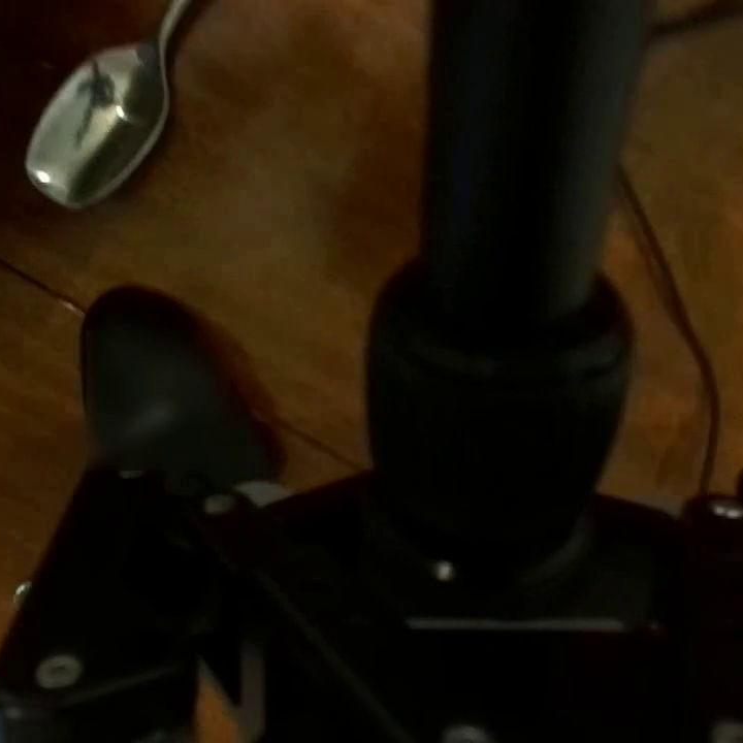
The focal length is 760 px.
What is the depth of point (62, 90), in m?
0.269
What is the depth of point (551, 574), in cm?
9.9
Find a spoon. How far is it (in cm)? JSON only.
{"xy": [97, 123], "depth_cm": 27.1}
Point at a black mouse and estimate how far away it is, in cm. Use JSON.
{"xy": [163, 383], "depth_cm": 28.1}
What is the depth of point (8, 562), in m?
0.353
